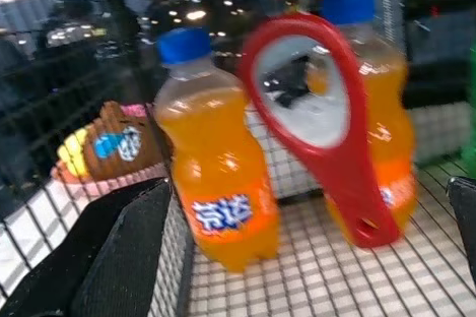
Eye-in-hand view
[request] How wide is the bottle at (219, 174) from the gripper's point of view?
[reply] approx. 2.1 in
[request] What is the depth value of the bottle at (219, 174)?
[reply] approx. 10.1 in
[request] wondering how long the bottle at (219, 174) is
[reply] approx. 6.4 in
